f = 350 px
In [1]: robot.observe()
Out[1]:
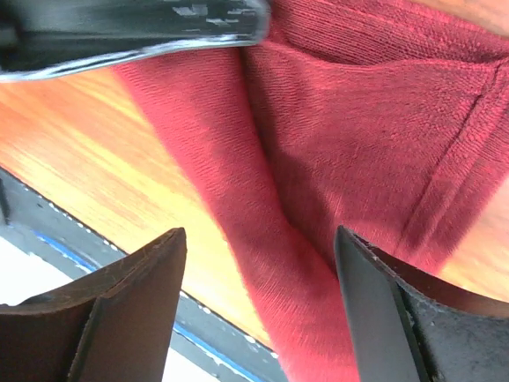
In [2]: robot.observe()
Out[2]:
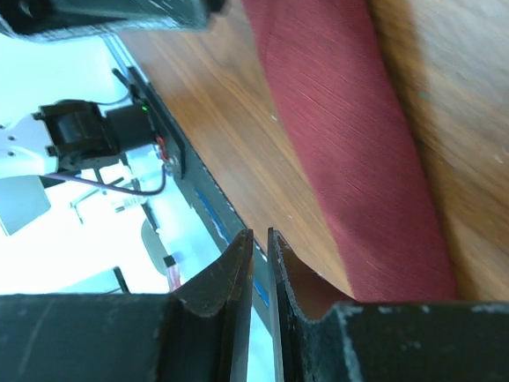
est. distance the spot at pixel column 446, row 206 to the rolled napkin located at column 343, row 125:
6 cm
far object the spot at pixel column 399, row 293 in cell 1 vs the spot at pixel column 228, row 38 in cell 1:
the spot at pixel column 228, row 38 in cell 1
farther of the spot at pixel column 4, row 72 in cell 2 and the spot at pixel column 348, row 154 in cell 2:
the spot at pixel column 4, row 72 in cell 2
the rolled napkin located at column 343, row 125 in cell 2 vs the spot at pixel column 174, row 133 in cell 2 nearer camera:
the rolled napkin located at column 343, row 125 in cell 2
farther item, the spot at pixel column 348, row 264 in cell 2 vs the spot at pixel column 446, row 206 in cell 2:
the spot at pixel column 348, row 264 in cell 2
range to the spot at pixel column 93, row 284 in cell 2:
237 cm
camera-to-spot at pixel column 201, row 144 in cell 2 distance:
39 cm
